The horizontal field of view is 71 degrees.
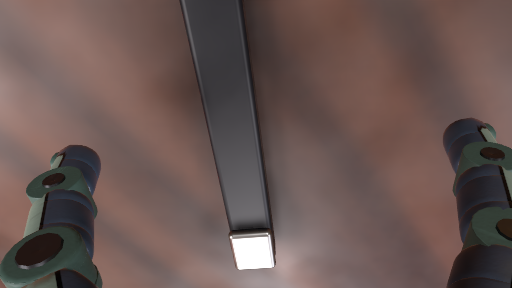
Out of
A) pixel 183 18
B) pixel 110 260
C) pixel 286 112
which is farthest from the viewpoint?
pixel 110 260

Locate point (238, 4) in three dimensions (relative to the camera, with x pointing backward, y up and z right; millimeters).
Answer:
(-90, 35, -4)

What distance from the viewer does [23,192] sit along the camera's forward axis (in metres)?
0.137

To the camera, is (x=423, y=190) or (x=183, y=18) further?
(x=423, y=190)

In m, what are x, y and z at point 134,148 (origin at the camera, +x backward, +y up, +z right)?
(-0.125, -0.002, -0.043)

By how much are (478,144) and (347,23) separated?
0.156 ft

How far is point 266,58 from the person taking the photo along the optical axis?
0.350 feet

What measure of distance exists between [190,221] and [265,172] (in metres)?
0.042

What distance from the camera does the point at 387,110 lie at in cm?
11.5

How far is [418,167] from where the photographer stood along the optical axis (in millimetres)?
127

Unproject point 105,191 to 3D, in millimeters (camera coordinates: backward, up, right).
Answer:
(-135, -18, -57)

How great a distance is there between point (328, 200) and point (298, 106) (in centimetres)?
4.2

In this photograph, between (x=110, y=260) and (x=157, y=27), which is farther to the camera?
(x=110, y=260)

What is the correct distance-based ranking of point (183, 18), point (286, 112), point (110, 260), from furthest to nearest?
point (110, 260) → point (286, 112) → point (183, 18)

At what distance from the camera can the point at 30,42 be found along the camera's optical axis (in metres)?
0.105

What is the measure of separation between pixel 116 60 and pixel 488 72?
11.3 cm

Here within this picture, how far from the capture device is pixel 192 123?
0.119 meters

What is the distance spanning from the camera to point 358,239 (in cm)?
14.7

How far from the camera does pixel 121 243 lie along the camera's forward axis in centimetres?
15.1

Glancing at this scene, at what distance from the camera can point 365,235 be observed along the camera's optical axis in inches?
5.72

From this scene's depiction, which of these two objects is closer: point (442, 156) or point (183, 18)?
point (183, 18)

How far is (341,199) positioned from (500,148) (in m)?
0.067

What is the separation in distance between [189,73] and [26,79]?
52 millimetres
